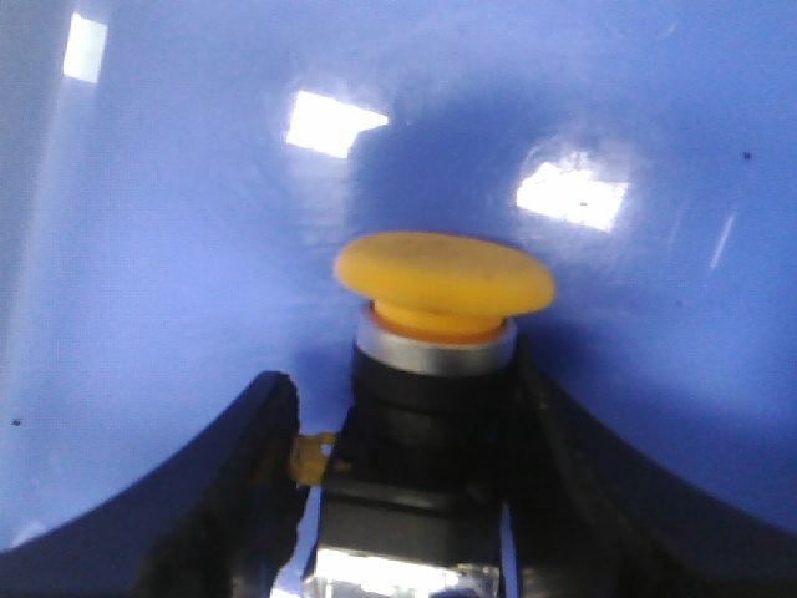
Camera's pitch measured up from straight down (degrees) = 12
